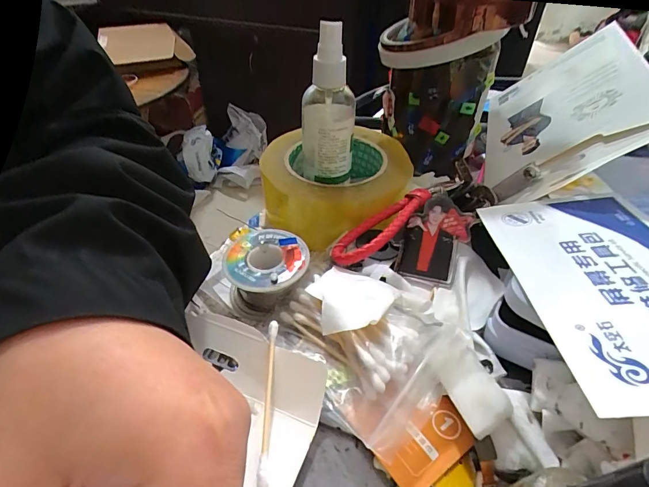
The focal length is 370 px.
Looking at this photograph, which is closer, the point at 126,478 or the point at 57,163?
the point at 126,478

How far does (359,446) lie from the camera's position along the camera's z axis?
175 millimetres

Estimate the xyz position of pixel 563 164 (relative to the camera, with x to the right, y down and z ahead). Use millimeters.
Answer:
(169, -56, 264)

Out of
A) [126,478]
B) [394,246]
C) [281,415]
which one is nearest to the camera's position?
[126,478]

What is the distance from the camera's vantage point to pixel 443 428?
0.176 m

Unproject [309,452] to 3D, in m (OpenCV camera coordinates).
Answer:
(-0.007, 0.097, 0.173)

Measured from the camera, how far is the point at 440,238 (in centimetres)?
25.2

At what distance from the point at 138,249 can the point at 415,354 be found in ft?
0.449

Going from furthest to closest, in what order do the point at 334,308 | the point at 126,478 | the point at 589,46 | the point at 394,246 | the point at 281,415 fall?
the point at 589,46 → the point at 394,246 → the point at 334,308 → the point at 281,415 → the point at 126,478

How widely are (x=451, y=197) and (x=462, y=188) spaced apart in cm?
1.2

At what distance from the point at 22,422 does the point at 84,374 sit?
0.018 meters

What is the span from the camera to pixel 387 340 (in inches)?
7.42

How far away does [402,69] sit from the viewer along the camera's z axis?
0.315m

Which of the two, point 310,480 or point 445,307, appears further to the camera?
point 445,307

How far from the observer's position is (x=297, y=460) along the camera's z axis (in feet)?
0.550

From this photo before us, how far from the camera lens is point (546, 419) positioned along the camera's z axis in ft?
0.522

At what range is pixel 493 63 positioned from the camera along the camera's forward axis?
0.302 m

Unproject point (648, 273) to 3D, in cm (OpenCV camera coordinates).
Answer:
(14.6, 1.3, 16.8)

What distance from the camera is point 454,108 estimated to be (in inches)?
12.46

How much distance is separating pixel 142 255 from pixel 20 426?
0.237 feet

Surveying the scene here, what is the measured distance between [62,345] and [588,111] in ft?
1.171

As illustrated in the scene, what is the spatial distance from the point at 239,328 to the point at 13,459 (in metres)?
0.107

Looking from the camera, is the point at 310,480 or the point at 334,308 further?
the point at 334,308
